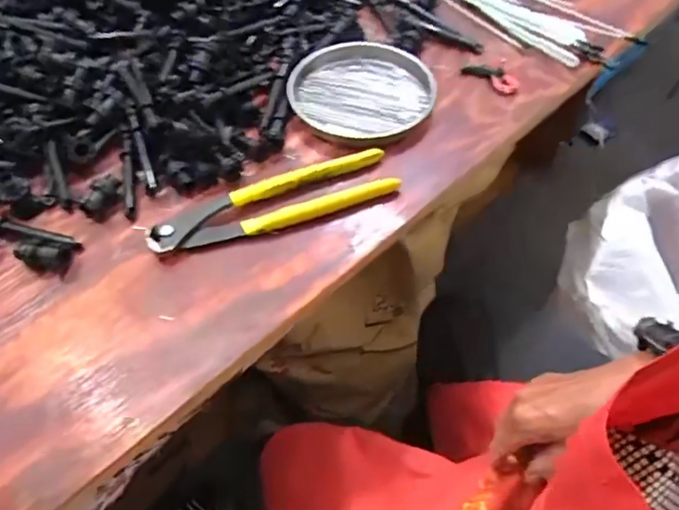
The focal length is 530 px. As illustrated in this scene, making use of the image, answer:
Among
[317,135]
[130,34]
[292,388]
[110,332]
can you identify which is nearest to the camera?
[110,332]

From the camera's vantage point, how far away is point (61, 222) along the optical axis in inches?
17.06

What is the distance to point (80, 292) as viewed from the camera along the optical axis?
1.306ft

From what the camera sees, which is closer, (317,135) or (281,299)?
(281,299)

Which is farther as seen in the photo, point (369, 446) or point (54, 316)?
point (369, 446)

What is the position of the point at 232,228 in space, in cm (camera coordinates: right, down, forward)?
(-8.5, -2.1, 42.0)

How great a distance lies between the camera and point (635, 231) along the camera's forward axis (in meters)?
0.597

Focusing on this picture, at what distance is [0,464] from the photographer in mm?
331

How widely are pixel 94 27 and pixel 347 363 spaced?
675 mm

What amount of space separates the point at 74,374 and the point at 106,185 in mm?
157

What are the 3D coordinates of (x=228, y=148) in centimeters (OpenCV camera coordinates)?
(-9.5, -9.1, 45.4)

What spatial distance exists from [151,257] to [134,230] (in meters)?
0.035

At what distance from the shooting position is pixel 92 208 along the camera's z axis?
0.425 m

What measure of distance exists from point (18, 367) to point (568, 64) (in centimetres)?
55.2

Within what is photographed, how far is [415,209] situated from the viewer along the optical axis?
1.481 feet

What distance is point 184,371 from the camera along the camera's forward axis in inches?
14.38

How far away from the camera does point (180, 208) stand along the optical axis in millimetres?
441

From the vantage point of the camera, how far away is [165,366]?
0.366m

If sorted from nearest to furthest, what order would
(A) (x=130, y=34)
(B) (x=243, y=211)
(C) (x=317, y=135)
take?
1. (B) (x=243, y=211)
2. (C) (x=317, y=135)
3. (A) (x=130, y=34)

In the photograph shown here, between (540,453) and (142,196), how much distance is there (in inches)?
15.60

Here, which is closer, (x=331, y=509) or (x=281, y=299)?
(x=281, y=299)

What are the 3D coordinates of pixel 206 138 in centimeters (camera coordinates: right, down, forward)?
(-11.3, -9.9, 45.1)

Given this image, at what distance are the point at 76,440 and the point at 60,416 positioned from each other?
0.021 meters
